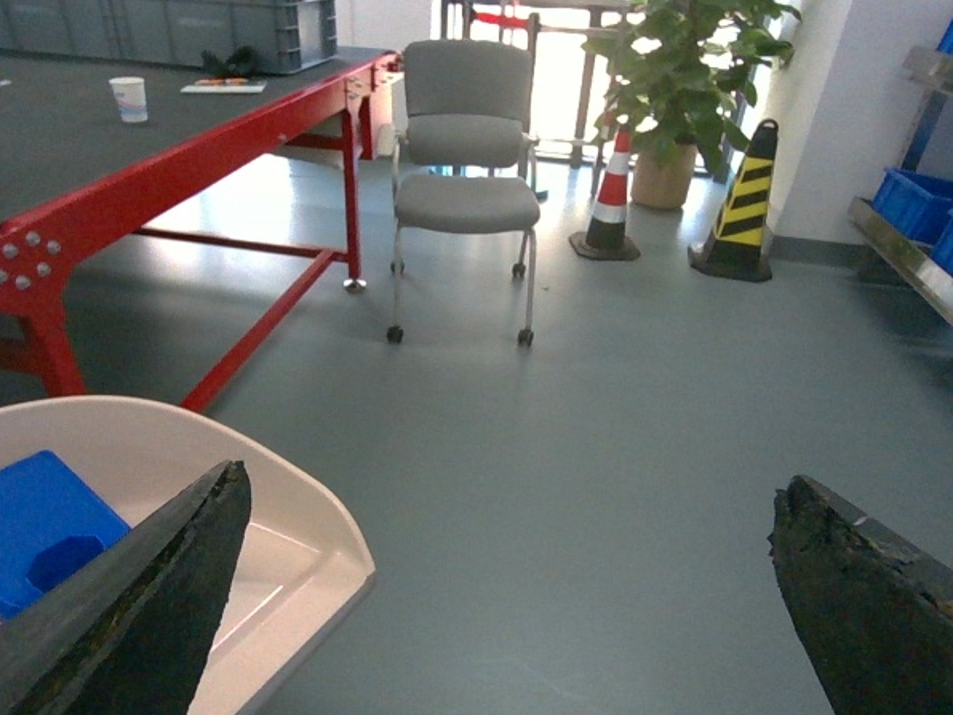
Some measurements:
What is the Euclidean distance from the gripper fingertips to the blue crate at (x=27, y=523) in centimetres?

22.9

